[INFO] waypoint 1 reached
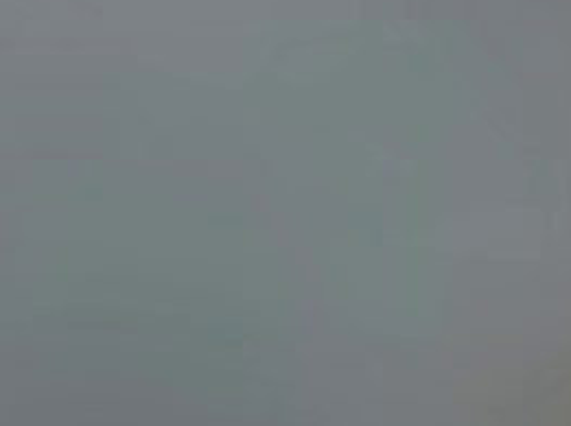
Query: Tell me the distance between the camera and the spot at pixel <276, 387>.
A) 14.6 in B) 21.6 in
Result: A
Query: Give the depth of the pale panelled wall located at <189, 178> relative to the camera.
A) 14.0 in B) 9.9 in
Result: A
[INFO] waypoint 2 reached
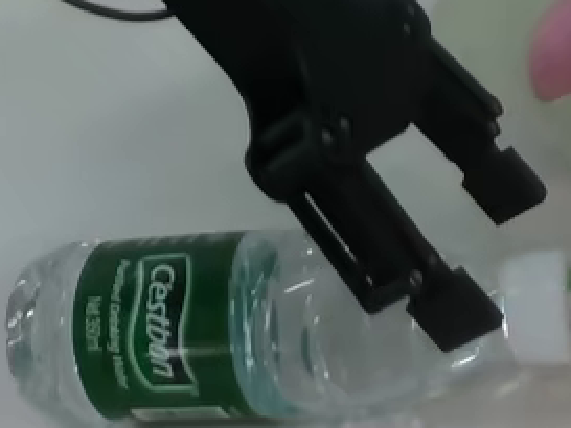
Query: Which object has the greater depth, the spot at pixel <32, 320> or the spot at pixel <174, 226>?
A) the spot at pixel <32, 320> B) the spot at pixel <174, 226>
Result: B
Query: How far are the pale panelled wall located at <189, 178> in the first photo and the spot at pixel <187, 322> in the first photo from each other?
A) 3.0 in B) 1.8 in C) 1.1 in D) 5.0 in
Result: B
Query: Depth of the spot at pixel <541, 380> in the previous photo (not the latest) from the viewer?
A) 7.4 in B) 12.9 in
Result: B
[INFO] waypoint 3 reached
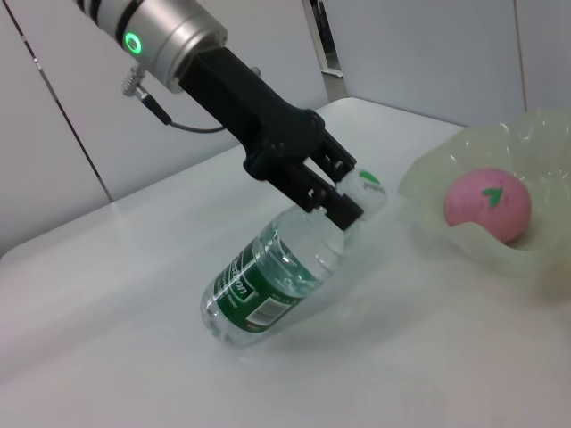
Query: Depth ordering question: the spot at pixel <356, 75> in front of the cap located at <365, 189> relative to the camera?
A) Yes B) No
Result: B
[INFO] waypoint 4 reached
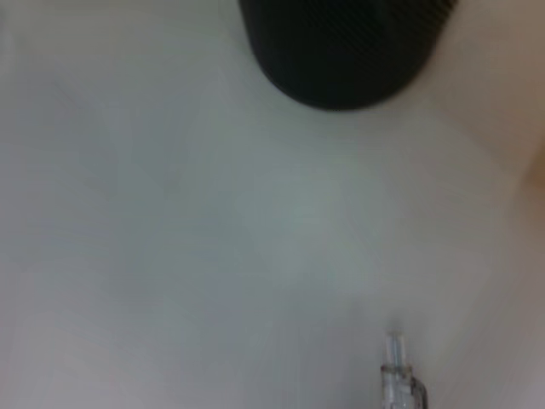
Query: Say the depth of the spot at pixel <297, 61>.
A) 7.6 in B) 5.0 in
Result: A
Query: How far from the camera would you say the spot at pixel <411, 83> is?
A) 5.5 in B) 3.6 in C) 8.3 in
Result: C
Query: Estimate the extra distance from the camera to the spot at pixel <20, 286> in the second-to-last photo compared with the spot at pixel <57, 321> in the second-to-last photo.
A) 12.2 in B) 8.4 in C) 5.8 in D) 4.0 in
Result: D
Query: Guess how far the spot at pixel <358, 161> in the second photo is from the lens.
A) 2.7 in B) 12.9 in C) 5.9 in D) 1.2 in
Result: B
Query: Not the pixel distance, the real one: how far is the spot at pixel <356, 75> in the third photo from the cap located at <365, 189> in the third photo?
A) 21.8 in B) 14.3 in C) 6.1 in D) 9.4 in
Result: A
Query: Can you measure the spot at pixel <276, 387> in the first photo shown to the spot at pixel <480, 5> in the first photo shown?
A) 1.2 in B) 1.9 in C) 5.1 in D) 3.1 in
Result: C
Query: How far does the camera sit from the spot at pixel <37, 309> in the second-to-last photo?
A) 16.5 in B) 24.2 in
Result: B
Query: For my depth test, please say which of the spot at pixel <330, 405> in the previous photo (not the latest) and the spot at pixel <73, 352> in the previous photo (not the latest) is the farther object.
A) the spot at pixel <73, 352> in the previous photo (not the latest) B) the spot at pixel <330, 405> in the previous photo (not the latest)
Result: A
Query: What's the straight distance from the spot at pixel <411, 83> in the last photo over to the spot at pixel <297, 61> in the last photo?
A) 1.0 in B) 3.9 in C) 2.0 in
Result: C
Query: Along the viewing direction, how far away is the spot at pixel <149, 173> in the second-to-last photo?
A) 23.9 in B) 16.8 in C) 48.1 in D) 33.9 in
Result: D
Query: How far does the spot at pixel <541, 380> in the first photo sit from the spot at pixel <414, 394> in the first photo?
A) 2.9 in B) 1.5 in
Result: B
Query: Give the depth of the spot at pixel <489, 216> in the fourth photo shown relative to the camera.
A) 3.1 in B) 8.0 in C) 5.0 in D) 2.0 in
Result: B
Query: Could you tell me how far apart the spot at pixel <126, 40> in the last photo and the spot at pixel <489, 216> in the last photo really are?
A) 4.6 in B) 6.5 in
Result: B
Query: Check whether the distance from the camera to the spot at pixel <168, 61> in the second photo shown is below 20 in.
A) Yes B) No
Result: B
